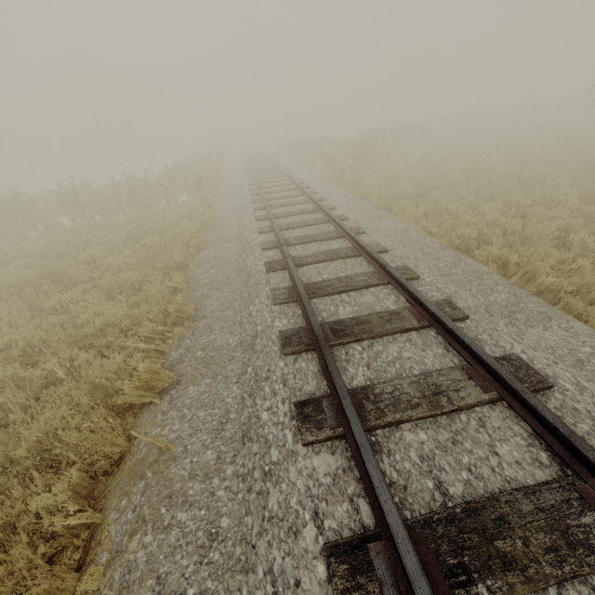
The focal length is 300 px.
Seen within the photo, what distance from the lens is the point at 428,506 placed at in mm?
2174

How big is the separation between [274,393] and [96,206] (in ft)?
45.5

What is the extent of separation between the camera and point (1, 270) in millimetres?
8102

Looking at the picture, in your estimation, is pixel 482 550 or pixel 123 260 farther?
pixel 123 260

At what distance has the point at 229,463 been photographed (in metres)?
2.76

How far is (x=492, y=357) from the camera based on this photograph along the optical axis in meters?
3.02

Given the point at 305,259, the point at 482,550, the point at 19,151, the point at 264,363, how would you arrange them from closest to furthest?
1. the point at 482,550
2. the point at 264,363
3. the point at 305,259
4. the point at 19,151

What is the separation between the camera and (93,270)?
8203 mm

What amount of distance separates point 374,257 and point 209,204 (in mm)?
9310

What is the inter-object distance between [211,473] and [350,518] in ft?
4.20

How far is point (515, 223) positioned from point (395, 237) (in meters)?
3.46

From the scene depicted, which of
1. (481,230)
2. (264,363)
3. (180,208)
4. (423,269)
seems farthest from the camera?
(180,208)

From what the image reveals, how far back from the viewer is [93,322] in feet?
17.9

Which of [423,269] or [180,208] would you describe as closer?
[423,269]

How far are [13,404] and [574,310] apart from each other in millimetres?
8178

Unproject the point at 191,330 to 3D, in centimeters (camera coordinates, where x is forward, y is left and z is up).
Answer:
(475, 168, -53)

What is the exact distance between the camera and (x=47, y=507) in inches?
112

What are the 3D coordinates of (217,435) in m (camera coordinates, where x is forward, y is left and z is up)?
(3.03, 0.82, -1.40)

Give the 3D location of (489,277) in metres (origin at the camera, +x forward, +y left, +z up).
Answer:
(5.11, -3.30, 0.34)

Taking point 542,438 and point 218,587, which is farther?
point 542,438
